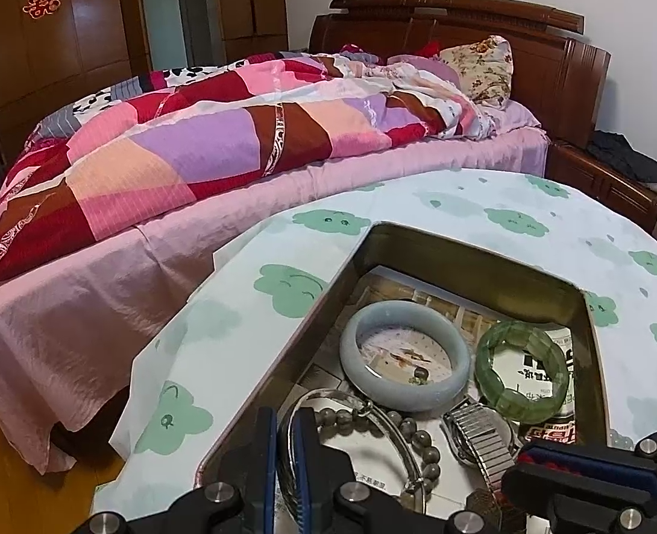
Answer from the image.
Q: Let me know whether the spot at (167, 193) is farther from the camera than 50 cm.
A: yes
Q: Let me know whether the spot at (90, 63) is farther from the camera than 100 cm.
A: yes
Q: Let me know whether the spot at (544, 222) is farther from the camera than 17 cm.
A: yes
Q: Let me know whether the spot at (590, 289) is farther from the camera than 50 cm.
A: no
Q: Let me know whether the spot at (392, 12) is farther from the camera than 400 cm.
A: no
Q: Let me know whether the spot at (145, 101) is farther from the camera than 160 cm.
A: no
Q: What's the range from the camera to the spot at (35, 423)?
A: I'd say 54.9 cm.
